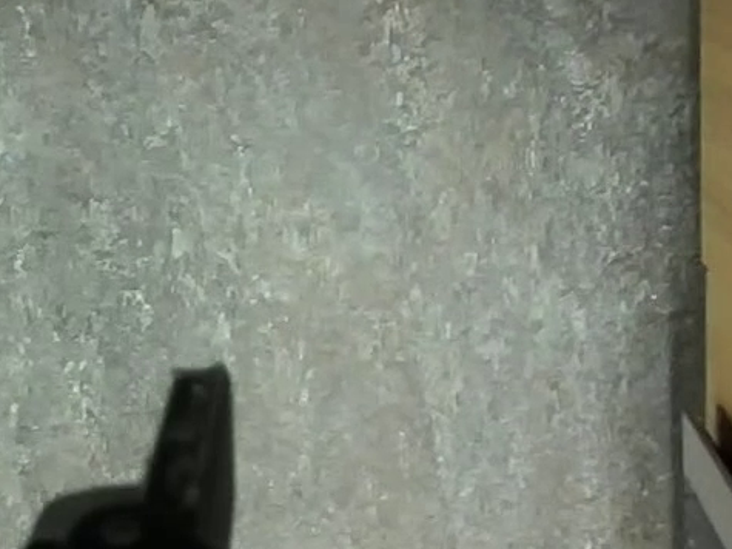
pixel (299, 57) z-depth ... 88 cm
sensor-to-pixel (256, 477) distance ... 98 cm
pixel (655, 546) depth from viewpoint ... 99 cm
